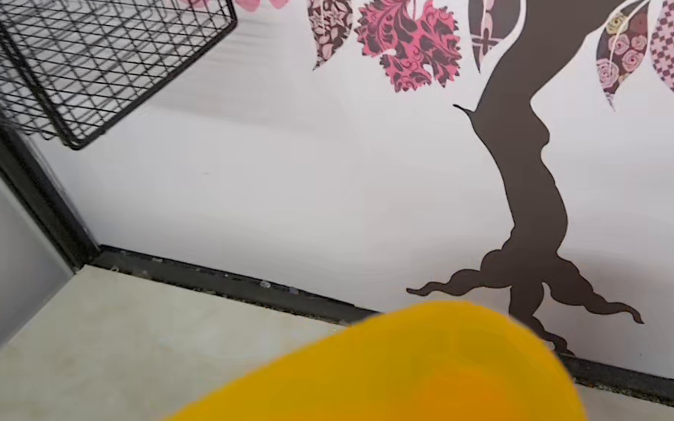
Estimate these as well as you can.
### Checking: how far is point (325, 213) from point (234, 98)? Report lengths in centimeters.
Best guess: 13.8 centimeters.

### Ranking point (606, 87) and point (325, 213) by distance from the camera, which comes out farther?
Point (325, 213) lies farther out.

### is the camera less than 100 centimeters away from point (480, 215)
yes

### Can you tell how far point (404, 73) is from the camera? Report lengths in centimeters.
It's 40.9 centimeters away.

### If I'm looking through this camera, how far away is point (234, 98)? Report lengths in centimeters.
Somewhere near 50.4 centimeters.

### Can you tell me whether point (431, 2) or point (550, 259) is closer to the camera?
I'd say point (431, 2).

### Estimate the real-world distance between point (606, 87) and point (431, 2). Report lengths in centimeters.
Around 14.3 centimeters.

